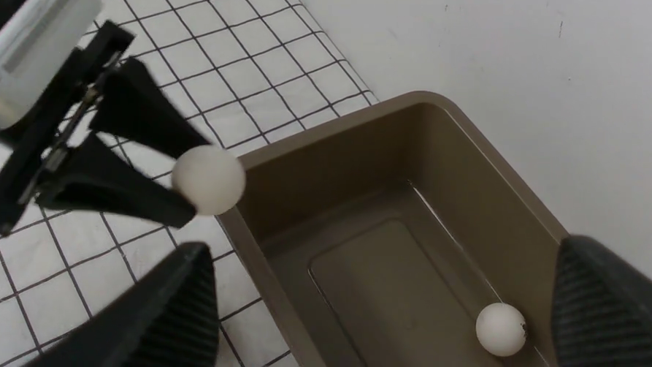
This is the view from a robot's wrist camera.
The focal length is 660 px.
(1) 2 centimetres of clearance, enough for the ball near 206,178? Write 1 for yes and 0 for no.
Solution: 0
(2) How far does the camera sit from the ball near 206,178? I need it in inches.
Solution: 14.2
